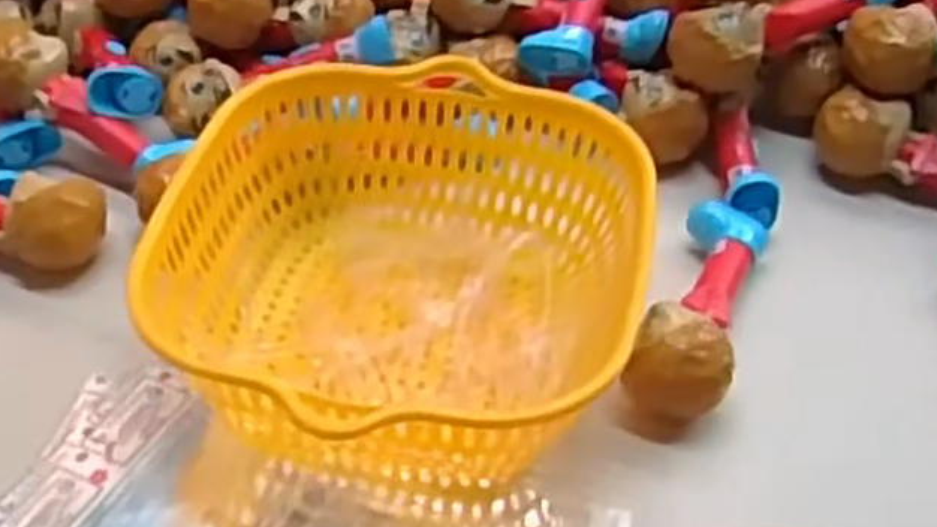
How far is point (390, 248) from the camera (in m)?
0.474
